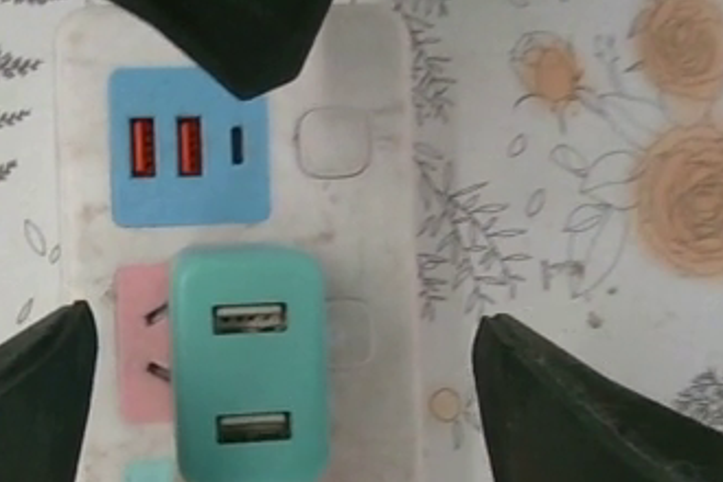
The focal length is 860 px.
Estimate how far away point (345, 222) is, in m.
0.189
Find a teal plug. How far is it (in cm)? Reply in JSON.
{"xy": [250, 364], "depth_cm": 14.6}
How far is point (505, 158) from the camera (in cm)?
22.4
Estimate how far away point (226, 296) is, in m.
0.147
